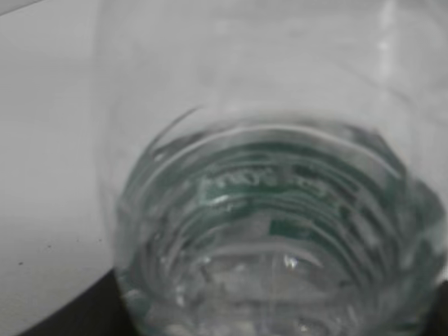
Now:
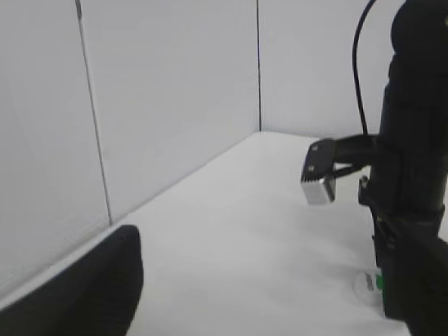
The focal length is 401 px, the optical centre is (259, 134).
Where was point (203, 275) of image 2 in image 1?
[38, 83]
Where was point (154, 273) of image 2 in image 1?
out of view
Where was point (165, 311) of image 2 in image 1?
out of view
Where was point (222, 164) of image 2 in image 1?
out of view
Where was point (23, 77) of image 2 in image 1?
out of view
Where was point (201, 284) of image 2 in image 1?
[34, 91]
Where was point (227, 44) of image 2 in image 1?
out of view
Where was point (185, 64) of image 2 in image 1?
out of view
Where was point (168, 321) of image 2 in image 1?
out of view
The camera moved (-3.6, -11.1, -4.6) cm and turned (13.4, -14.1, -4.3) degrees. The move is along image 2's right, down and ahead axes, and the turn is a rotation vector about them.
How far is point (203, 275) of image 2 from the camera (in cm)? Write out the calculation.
Match in image 1: (38, 83)
Lens distortion: small
Corrected for the turn = (38, 83) rotated by (-13.4, 14.1, 4.3) degrees = (155, 167)
Parallax in y = 167 - 275 = -108 px
Pixels from centre = 167 - 134 = 33 px
Depth = (focal length · move down - pixels from centre · move ahead) / parallax = (401 · (-11.1) - 33 · (-4.6)) / (-108) = (-4451.1 - (-151.8)) / (-108) = -4299.3 / (-108) = 39.8 cm
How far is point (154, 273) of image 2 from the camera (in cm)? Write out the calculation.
Match in image 1: out of view, so can't triangulate
Depth ≈ 40.7 cm
